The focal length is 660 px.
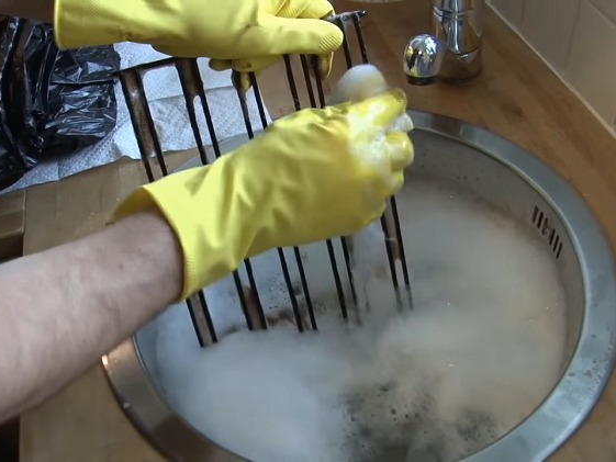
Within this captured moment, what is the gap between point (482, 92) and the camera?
99 cm

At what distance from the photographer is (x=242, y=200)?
0.58m

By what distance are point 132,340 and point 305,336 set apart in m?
0.24

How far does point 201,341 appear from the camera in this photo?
0.85 meters

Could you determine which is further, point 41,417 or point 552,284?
point 552,284

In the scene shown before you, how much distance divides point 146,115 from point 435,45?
385mm

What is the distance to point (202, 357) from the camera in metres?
0.85

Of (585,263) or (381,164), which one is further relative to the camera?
(585,263)

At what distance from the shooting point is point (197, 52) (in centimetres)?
69

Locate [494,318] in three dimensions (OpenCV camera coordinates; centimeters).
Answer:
(24, 11, 86)

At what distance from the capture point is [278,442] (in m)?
0.76

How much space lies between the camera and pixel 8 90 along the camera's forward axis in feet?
2.99

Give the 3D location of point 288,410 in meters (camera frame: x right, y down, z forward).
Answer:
(-0.02, 0.22, 0.80)

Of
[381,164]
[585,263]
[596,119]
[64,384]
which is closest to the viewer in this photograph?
[64,384]

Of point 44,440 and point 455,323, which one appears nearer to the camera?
point 44,440

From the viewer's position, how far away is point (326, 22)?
70 centimetres

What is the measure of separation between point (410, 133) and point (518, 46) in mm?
274

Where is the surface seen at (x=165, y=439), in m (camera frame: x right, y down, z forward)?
(-0.14, 0.21, 0.65)

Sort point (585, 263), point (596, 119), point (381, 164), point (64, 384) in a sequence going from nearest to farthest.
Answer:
1. point (64, 384)
2. point (381, 164)
3. point (585, 263)
4. point (596, 119)

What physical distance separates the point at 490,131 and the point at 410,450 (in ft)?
1.46

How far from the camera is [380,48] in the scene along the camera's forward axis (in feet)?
3.56

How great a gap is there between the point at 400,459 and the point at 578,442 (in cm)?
22

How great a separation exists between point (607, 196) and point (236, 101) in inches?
21.8
